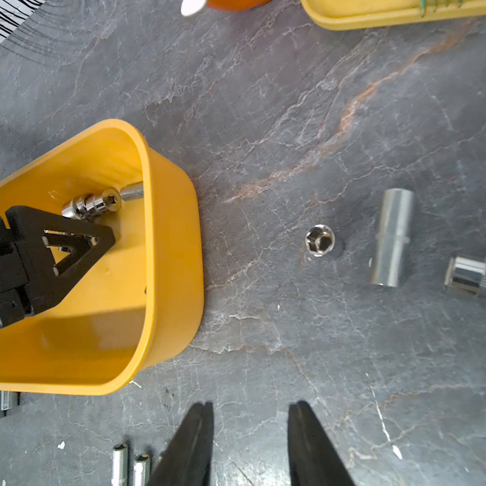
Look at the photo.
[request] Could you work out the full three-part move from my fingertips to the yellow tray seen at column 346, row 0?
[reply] Right: 61mm; up: 132mm; forward: 179mm
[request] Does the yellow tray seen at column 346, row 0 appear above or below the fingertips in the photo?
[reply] Above
